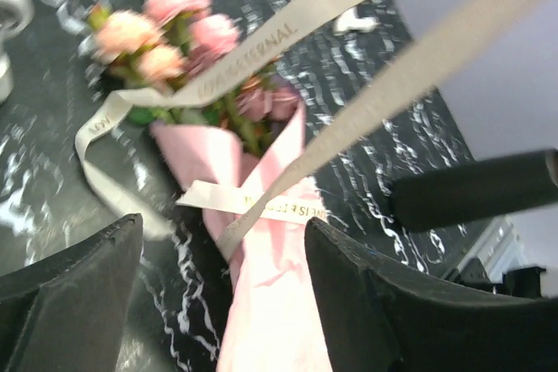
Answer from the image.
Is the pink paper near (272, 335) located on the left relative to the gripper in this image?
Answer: No
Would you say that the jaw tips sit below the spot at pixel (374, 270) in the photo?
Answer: No.
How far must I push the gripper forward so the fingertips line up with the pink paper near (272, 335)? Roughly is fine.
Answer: About 1 inch, forward only.
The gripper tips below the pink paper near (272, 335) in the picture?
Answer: No.
